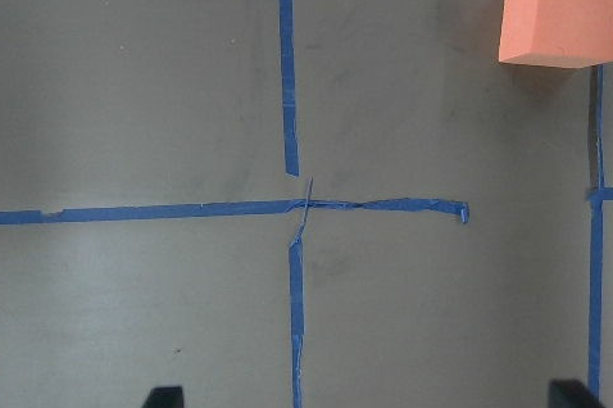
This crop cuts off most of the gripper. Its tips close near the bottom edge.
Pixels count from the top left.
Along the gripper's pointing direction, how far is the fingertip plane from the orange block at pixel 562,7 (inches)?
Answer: 9.5
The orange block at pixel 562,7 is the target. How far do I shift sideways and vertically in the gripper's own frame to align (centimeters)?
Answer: right: 14.4 and up: 14.7
